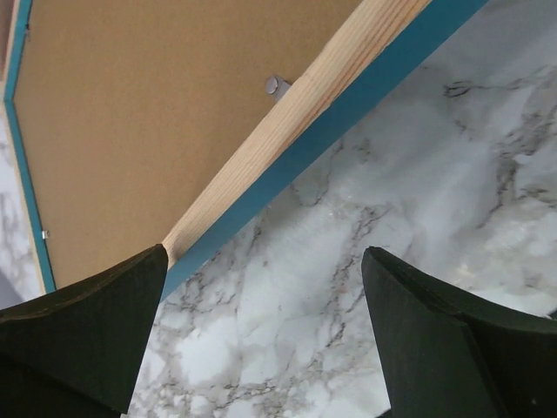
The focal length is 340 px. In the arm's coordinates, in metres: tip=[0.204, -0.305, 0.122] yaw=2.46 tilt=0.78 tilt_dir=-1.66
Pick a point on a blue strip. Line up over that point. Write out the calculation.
Blue strip: pixel (248, 205)
Spot straight below the gripper: (344, 206)
Offset right in the image ≈ 0.002 m
Offset up in the image ≈ 0.026 m
Image right, in the arm's axes = (cos(yaw), sin(yaw)) = (cos(2.46), sin(2.46)) = (-0.777, 0.630)
Image up, in the arm's axes = (-sin(yaw), cos(yaw)) = (-0.630, -0.777)
Move = offset right · image right + offset up · image up = 0.002 · (-0.777, 0.630) + 0.026 · (-0.630, -0.777) = (-0.018, -0.019) m
New position = tip + move = (0.204, -0.305) + (-0.018, -0.019) = (0.186, -0.324) m
Length of the move = √((-0.018)² + (-0.019)²) = 0.026 m
Lined up already (within 0.02 m)? 0.026 ≥ 0.02, so no
